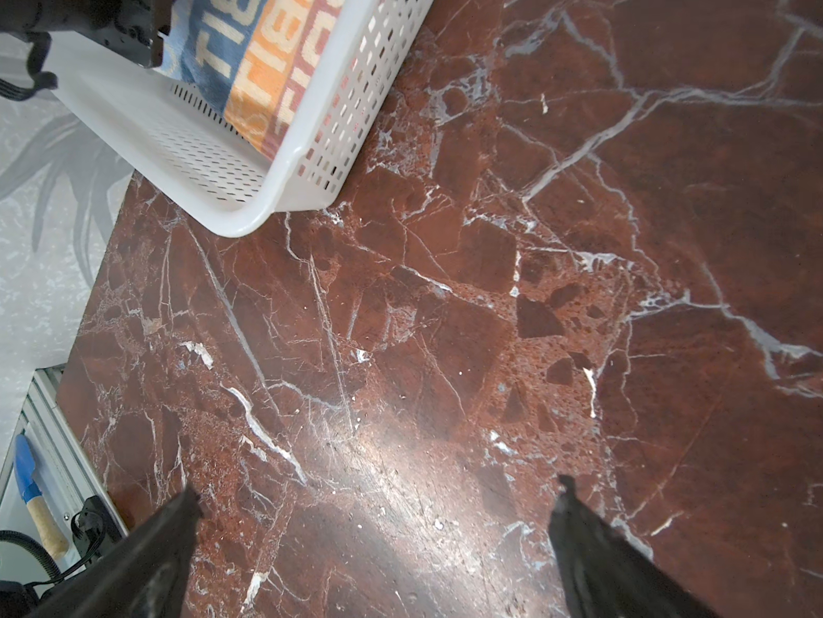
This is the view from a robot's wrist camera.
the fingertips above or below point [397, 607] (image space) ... above
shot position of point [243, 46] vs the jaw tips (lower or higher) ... higher
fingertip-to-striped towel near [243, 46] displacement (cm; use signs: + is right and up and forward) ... [-10.5, 13.9, 31.4]
